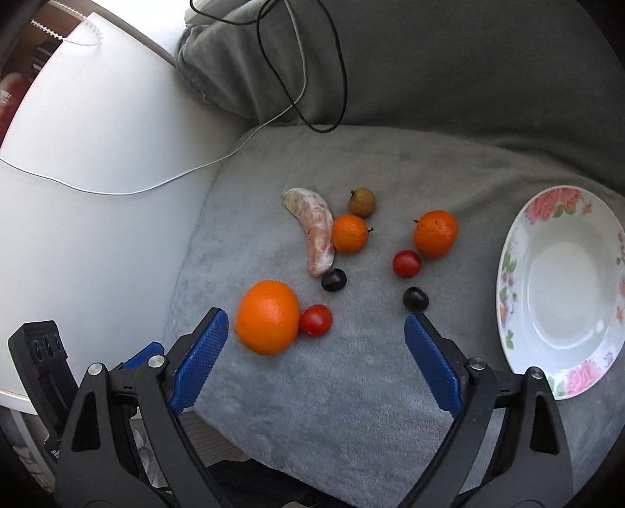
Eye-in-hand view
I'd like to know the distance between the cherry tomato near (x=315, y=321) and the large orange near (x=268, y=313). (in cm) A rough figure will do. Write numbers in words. Five centimetres
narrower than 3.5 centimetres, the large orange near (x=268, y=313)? No
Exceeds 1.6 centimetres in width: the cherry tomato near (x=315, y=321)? Yes
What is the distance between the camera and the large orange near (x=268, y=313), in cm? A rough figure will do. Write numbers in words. Twenty-two centimetres
